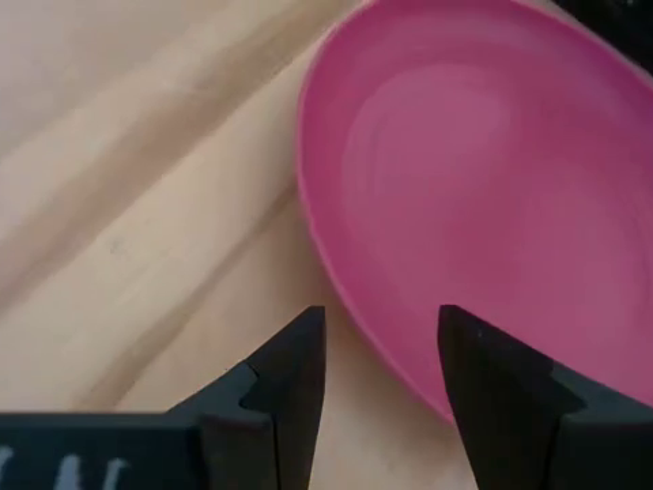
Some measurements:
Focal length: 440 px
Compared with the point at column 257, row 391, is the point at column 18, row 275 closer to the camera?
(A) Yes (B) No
B
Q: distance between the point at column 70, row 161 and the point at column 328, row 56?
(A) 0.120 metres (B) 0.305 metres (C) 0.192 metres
A
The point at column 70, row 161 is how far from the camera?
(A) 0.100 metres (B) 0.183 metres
B
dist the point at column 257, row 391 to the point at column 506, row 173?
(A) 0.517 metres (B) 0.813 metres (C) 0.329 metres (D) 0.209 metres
D
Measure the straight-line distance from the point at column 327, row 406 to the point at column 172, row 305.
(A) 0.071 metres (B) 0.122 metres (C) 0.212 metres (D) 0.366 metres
A
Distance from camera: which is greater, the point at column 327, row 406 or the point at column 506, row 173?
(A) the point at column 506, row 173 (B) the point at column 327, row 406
A
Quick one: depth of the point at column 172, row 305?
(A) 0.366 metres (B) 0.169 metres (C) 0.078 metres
B
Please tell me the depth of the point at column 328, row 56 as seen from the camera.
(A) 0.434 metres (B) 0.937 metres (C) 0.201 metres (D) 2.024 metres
C
